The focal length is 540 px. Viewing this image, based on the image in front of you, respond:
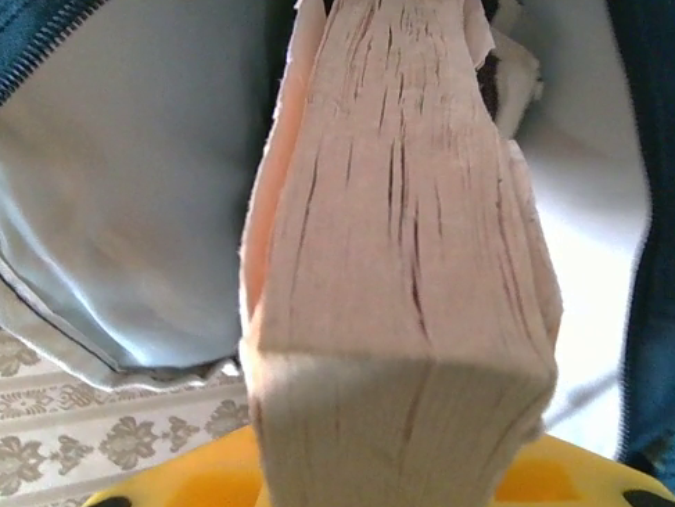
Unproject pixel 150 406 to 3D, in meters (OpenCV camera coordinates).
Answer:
(-0.256, 0.210, 0.767)

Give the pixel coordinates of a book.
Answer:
[391,254]

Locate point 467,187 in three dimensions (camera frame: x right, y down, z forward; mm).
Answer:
(16, -8, 64)

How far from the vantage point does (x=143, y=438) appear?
2.484 feet

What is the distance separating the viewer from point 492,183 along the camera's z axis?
6.4 cm

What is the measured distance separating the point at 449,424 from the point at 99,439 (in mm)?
790

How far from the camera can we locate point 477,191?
0.208 feet

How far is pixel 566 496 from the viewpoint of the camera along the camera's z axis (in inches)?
2.56

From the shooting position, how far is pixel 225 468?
7.4cm

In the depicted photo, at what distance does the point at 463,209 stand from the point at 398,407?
0.92 inches

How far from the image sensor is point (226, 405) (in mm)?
806

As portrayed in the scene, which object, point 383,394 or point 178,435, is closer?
point 383,394

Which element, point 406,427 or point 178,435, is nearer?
point 406,427

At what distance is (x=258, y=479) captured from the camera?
0.071m

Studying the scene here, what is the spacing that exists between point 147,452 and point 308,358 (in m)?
0.794

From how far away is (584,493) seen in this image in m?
0.062
